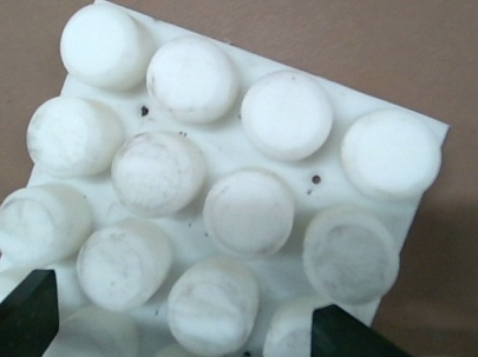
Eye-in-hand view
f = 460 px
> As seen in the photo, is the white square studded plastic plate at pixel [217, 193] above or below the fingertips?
Above
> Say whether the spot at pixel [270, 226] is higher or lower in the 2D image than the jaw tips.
Higher
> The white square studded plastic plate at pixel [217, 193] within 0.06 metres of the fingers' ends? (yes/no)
Yes
